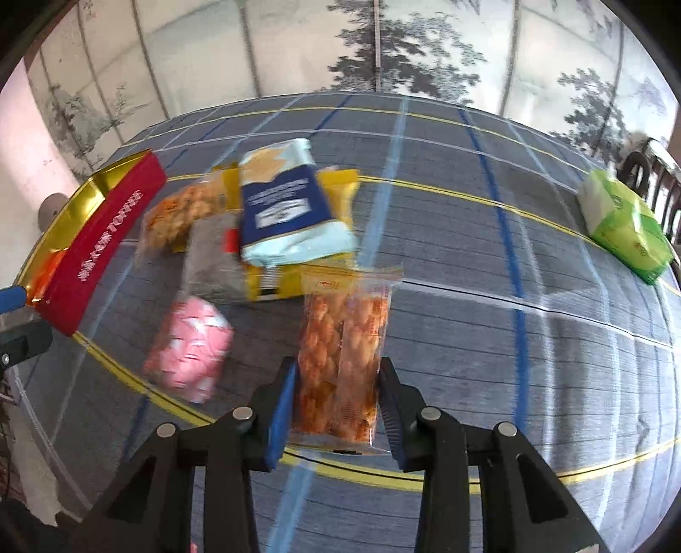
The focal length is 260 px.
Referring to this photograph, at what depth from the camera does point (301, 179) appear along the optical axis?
0.16 m

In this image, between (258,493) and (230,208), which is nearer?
(258,493)

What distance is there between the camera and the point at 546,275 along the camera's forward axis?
149 millimetres

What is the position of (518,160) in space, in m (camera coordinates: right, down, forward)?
(0.241, -0.177, 0.248)

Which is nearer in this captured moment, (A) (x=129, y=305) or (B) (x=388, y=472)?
(B) (x=388, y=472)

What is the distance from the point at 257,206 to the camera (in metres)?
0.15

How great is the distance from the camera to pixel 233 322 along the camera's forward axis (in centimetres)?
14.6

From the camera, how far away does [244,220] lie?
0.15 m

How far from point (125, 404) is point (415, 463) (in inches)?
6.58

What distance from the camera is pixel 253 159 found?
0.590 feet

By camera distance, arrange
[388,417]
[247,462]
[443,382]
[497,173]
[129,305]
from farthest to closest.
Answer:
[497,173] → [129,305] → [443,382] → [388,417] → [247,462]

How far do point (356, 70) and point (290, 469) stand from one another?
103.4 cm

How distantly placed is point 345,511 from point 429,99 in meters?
0.59

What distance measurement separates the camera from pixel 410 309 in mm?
144

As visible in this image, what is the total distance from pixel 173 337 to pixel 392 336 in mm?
113

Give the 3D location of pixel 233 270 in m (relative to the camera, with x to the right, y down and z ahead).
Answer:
(-0.055, -0.013, 0.133)

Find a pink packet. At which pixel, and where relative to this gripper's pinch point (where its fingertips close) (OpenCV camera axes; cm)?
[189,349], offset (-6.9, -1.1, -2.3)

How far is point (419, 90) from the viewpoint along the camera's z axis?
684 millimetres
